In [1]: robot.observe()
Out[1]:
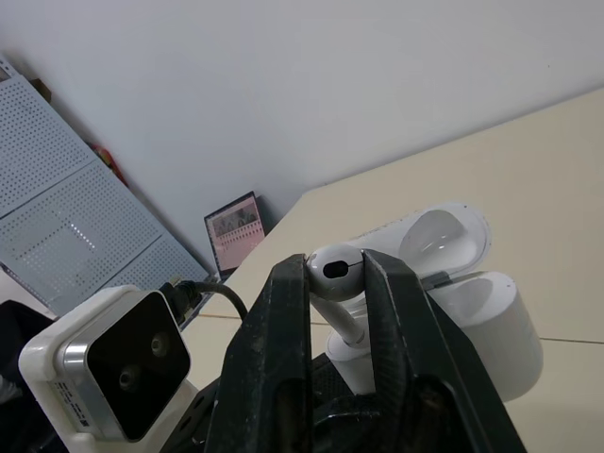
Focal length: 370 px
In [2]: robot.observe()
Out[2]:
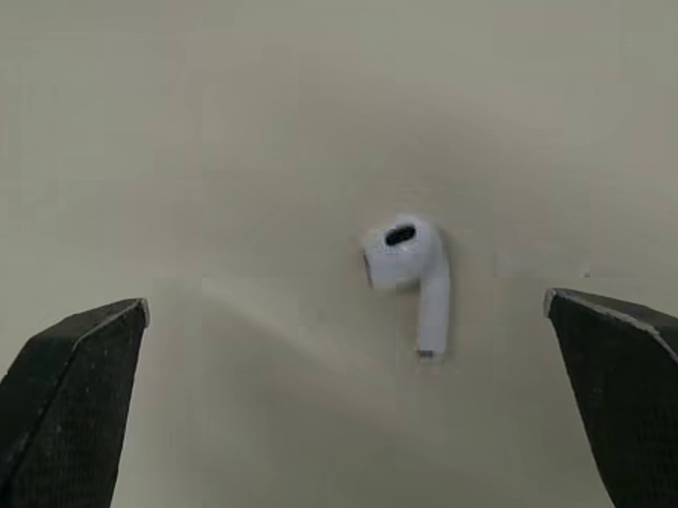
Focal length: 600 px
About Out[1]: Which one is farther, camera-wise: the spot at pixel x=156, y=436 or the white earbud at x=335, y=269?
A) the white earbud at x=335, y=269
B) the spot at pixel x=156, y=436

B)

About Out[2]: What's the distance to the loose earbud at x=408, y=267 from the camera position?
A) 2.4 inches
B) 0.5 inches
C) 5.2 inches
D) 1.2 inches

C)

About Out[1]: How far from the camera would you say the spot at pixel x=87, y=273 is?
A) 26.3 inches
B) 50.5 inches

B)

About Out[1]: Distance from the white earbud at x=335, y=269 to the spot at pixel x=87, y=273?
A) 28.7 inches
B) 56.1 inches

B)

